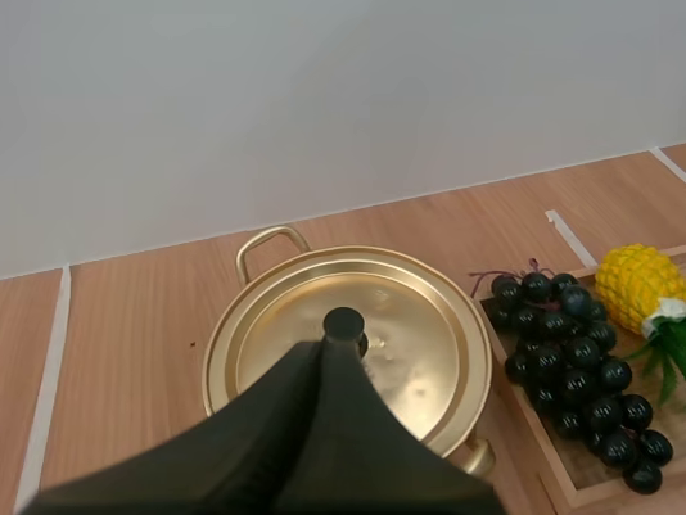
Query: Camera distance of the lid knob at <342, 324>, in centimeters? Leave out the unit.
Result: 28.2
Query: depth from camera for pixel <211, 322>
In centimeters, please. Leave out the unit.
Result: 41.6
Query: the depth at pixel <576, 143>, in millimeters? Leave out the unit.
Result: 499
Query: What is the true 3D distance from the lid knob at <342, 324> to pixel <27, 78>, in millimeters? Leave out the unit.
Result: 269
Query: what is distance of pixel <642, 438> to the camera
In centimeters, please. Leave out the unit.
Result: 28.5
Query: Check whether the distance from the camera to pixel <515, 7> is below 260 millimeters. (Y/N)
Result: N
